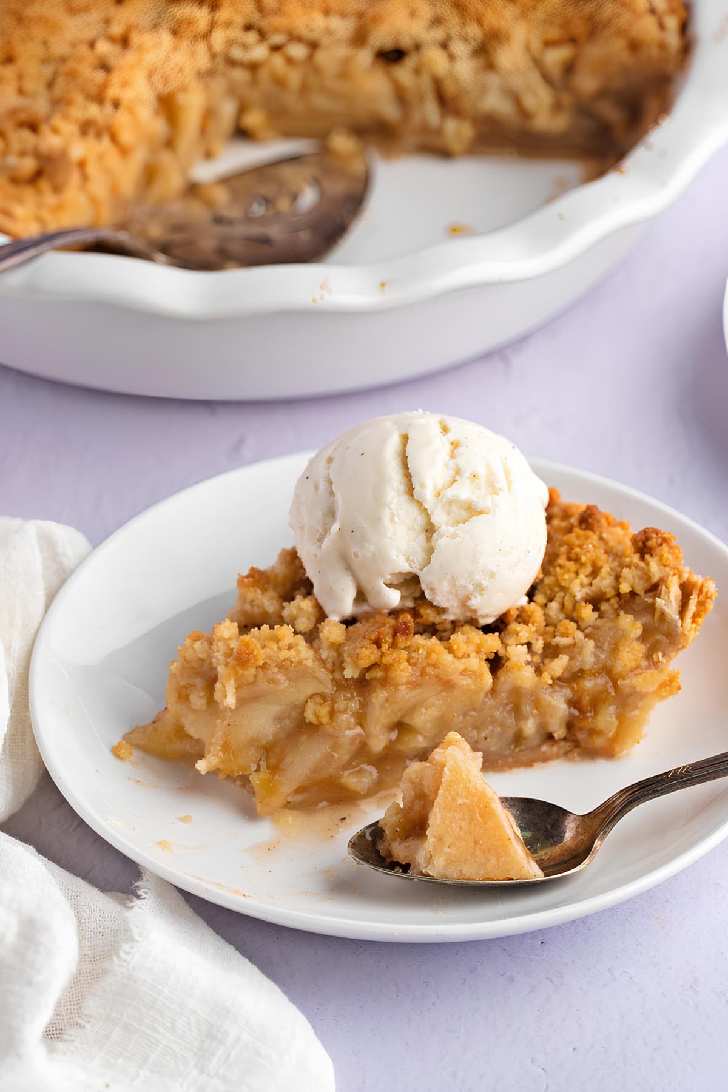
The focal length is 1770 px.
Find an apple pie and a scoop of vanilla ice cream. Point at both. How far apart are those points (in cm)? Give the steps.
Apple pie: at (435, 668), depth ≈ 36.2 cm
Scoop of vanilla ice cream: at (419, 518), depth ≈ 37.0 cm
Offset across the image ≈ 3.1 cm
Depth offset = 37.0 - 36.2 = 0.8 cm
Total distance = √(offset across the image² + depth offset²) = √(3.1² + 0.8²) = 3.2 cm
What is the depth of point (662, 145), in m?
0.467
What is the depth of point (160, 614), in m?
0.400
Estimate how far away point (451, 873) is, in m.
0.338
